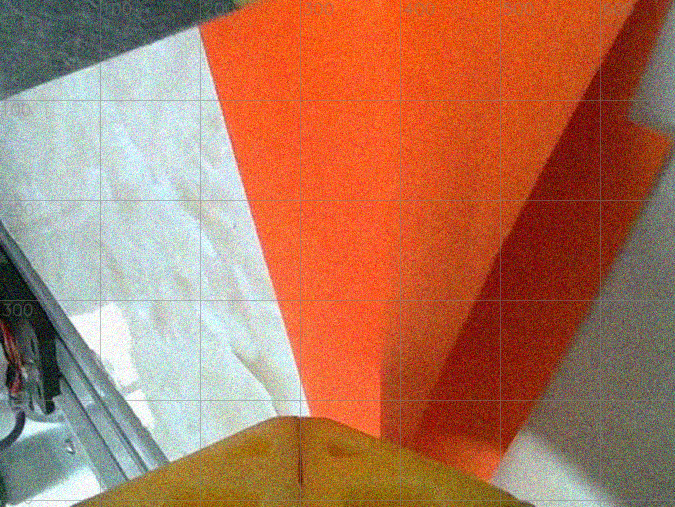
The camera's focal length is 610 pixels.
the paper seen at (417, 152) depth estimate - 9.7 cm
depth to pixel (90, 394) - 30.6 cm
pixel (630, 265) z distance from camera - 8.1 cm
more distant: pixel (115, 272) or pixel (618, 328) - Pixel (115, 272)
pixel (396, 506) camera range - 7.4 cm
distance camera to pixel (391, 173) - 10.3 cm
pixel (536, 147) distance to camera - 8.3 cm
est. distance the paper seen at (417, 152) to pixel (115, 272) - 16.6 cm
